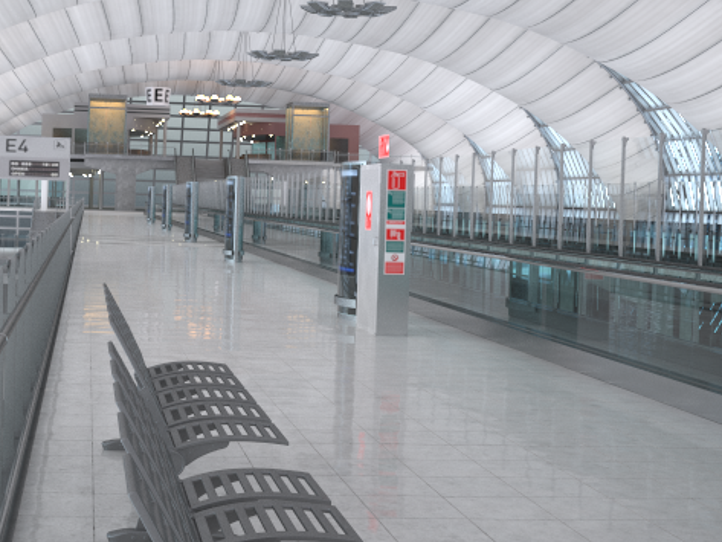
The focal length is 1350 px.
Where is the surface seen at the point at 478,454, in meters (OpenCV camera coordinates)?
(0.65, 1.03, 7.80)

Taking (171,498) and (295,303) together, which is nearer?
(171,498)

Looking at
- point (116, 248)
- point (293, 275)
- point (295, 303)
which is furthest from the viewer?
point (116, 248)

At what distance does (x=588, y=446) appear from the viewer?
824 cm

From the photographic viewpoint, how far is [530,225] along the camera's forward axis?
18260 millimetres

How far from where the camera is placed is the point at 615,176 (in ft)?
50.6

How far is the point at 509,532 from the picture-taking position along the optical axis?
599 cm

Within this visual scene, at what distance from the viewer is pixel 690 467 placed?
770 centimetres

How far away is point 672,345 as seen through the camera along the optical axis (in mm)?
10338

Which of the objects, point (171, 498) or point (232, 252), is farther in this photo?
point (232, 252)

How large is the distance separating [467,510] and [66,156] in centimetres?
2381

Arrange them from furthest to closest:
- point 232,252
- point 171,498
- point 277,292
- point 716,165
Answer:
point 232,252, point 277,292, point 716,165, point 171,498

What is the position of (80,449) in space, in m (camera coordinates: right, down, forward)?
(-1.53, 0.97, 7.34)

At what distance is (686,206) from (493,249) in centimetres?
544

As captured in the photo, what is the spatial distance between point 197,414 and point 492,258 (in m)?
9.15

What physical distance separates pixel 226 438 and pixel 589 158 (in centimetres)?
1144

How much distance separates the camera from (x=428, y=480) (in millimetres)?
7003

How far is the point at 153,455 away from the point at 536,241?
49.0ft

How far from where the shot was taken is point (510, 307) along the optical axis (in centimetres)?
1410

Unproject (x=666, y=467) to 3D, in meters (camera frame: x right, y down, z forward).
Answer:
(1.65, 1.07, 7.67)

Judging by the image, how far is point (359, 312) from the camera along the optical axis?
1524 centimetres

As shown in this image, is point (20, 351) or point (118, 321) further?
point (20, 351)

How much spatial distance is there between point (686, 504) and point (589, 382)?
452 centimetres
